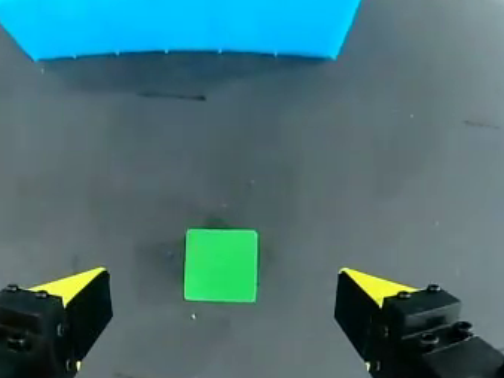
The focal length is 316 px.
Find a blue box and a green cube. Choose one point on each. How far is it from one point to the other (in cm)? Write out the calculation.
Blue box: at (173, 18), depth ≈ 15.7 cm
Green cube: at (222, 265), depth ≈ 11.9 cm
Offset across the image ≈ 12.3 cm
Depth offset = 15.7 - 11.9 = 3.8 cm
Total distance = sqrt(offset across the image^2 + depth offset^2) = sqrt(12.3^2 + 3.8^2) = 12.9 cm
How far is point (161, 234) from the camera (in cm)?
15.1
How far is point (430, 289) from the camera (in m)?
0.082
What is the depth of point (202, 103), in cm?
17.3
